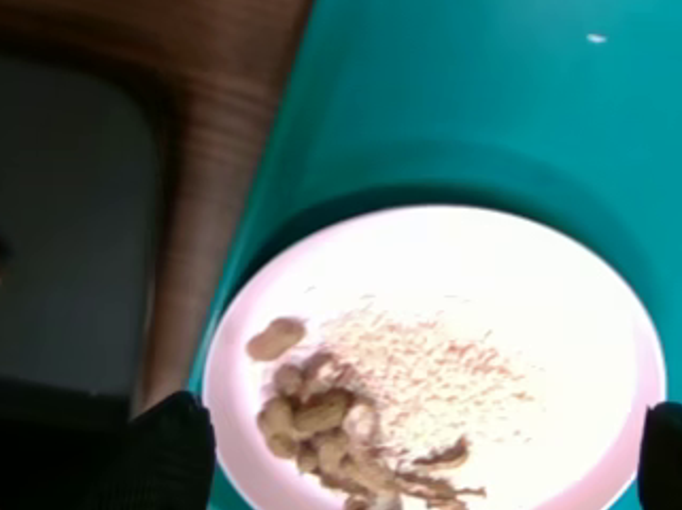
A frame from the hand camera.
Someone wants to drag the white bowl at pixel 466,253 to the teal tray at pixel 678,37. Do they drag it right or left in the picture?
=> right
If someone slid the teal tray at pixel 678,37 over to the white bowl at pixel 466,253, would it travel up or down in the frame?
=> down
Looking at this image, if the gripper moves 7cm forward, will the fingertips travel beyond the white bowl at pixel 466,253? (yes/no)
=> no
